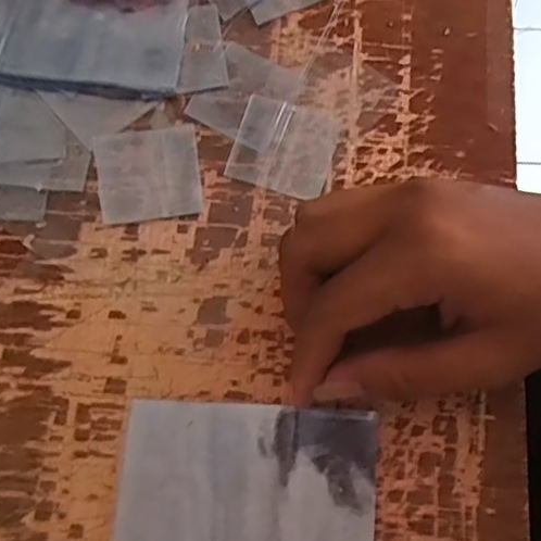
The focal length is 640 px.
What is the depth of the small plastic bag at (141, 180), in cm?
30.4
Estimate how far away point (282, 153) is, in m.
0.31
